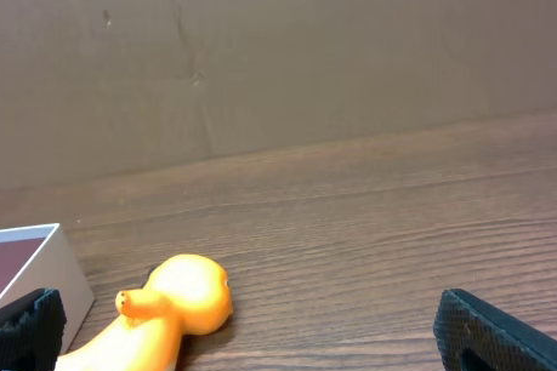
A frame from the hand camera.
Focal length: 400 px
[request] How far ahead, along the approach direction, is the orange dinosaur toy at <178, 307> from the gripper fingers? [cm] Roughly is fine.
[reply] 15cm
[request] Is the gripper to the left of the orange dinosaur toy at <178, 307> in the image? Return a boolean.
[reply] false
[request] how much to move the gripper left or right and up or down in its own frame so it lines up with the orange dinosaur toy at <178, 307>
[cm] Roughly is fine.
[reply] 5cm left, then 15cm down
